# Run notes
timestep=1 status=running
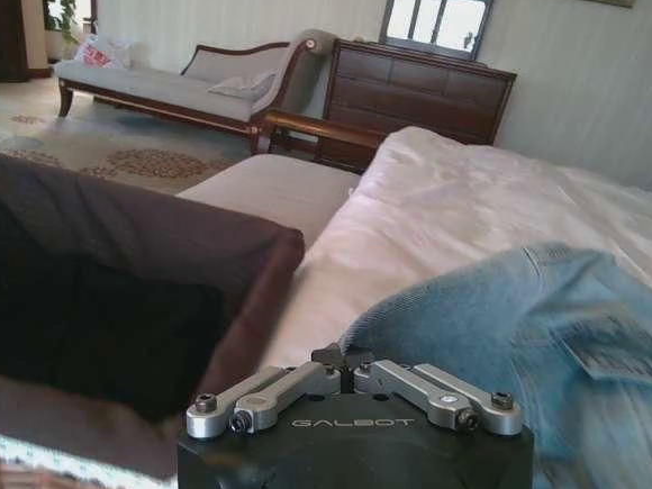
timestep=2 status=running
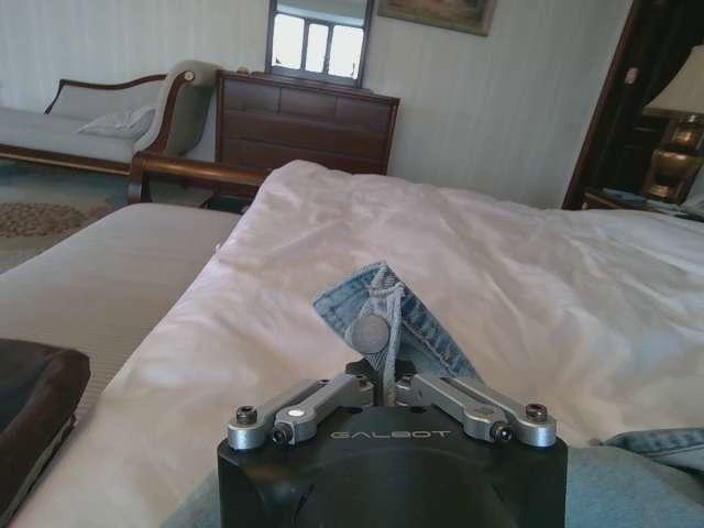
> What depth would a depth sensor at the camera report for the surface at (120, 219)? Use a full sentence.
Along the camera's viewing axis, the surface at (120, 219) is 1.2 meters out.
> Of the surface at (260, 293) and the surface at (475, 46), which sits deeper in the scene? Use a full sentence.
Between the surface at (260, 293) and the surface at (475, 46), the more distant from the lens is the surface at (475, 46).
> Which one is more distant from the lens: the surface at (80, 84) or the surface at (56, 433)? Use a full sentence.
As for the surface at (80, 84) and the surface at (56, 433), the farther away is the surface at (80, 84).
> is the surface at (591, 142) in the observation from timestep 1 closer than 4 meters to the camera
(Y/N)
Y
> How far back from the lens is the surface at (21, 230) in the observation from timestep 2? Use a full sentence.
The surface at (21, 230) in the observation from timestep 2 appears at a camera distance of 2.1 meters.
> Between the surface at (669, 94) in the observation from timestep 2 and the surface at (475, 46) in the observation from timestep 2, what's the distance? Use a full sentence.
The surface at (669, 94) in the observation from timestep 2 and the surface at (475, 46) in the observation from timestep 2 sit about 1.5 meters from each other.
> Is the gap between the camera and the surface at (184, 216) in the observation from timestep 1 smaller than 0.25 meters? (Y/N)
N
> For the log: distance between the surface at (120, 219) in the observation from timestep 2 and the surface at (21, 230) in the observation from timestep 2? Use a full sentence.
The surface at (21, 230) in the observation from timestep 2 lies at a distance from the surface at (120, 219) in the observation from timestep 2 of about 1.3 meters.
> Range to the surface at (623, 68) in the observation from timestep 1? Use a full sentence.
Along the camera's viewing axis, the surface at (623, 68) in the observation from timestep 1 is 3.0 meters out.
